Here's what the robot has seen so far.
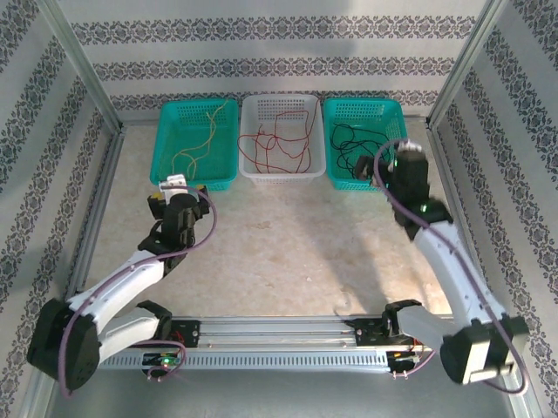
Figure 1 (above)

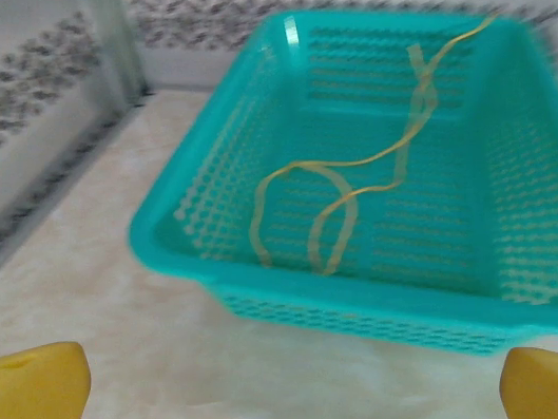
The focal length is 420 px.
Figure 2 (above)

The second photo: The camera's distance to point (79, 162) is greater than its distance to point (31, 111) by 7.0 cm.
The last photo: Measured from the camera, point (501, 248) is 30.6 cm away.
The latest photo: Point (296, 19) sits 43.9 cm from the camera.
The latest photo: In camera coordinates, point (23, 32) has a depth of 43.7 cm.
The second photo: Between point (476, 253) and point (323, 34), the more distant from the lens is point (323, 34).
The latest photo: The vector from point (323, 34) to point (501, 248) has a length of 28.3 cm.
